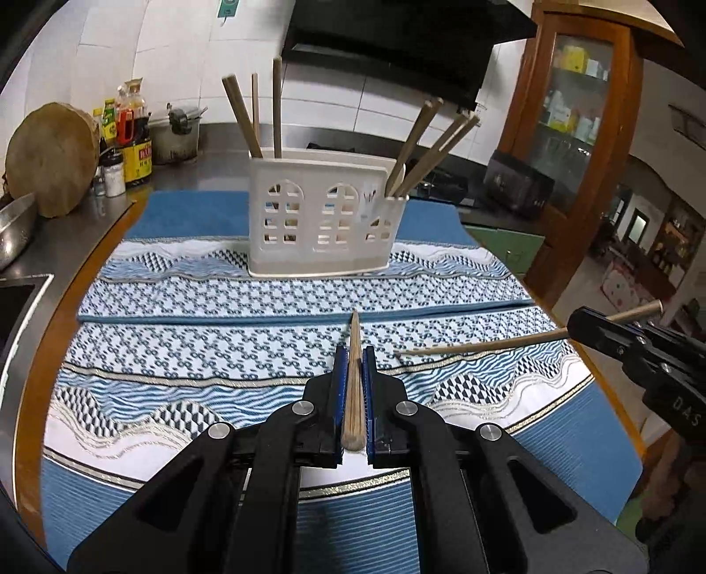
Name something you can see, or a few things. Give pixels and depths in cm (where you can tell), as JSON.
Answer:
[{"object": "blue-and-white patterned woven mat", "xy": [212, 305], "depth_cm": 26.1}, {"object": "pale wooden chopstick", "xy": [354, 380], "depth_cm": 12.2}, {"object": "wooden glass-fronted cabinet", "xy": [569, 119]}, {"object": "white perforated plastic utensil holder", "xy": [324, 225], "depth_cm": 30.1}, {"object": "round wooden-edged table", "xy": [58, 320]}]

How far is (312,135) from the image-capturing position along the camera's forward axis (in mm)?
972

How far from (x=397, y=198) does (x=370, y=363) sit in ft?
0.82

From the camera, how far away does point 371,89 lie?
92.5cm

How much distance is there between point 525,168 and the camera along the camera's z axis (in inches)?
35.52

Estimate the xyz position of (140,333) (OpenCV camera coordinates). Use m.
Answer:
(-0.216, 0.048, 0.208)

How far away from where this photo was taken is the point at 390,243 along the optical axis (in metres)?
0.36

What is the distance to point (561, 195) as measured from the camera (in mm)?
1004

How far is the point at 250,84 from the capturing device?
773 millimetres

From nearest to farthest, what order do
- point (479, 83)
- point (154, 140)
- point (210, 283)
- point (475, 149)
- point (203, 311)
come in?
point (203, 311), point (210, 283), point (154, 140), point (479, 83), point (475, 149)

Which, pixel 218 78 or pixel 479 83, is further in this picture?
pixel 479 83

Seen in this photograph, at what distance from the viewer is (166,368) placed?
0.19 meters

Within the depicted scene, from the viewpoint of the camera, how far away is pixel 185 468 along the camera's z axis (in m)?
0.05

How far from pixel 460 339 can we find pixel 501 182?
1.01 meters

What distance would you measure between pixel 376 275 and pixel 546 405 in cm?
28.1

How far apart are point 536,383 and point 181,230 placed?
545 millimetres

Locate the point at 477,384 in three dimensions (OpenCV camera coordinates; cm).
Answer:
(12.6, 10.2, 24.8)

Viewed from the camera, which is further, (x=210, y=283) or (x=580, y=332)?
(x=210, y=283)
